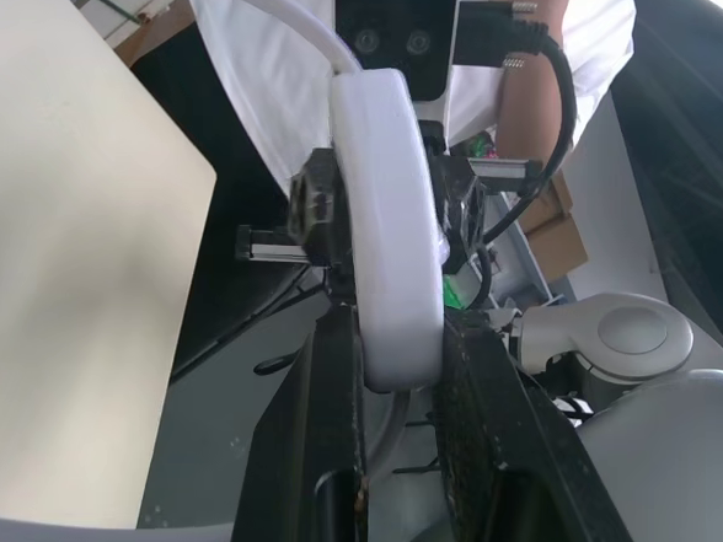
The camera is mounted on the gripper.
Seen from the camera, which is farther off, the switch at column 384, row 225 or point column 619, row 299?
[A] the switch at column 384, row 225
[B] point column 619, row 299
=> [B]
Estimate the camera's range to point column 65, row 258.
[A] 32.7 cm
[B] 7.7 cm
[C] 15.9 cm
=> [A]
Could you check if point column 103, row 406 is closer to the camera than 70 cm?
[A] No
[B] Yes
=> [B]
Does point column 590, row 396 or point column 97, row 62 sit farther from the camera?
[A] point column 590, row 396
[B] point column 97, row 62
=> [B]
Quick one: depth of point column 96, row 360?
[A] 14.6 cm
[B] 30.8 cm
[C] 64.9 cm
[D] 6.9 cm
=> [B]
